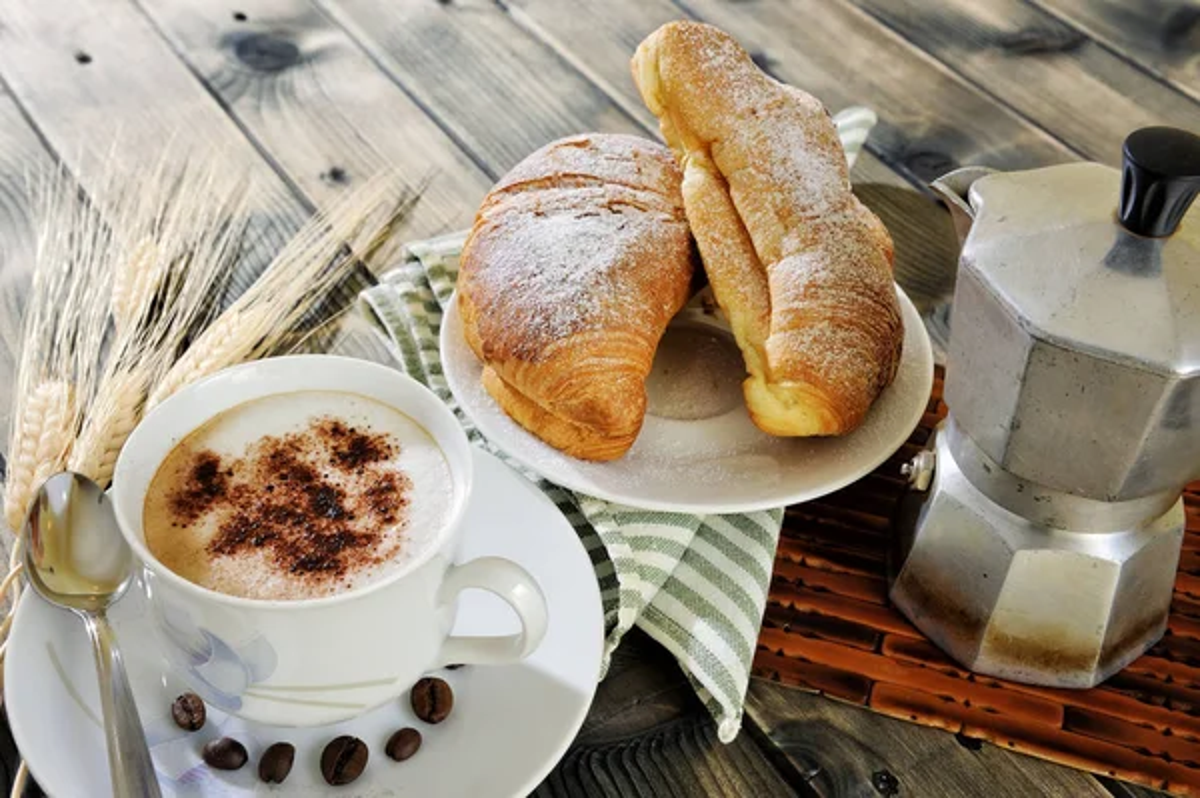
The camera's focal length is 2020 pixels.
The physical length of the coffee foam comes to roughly 0.085 m.
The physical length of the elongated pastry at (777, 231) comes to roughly 0.144 m.
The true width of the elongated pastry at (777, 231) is 0.053 m.
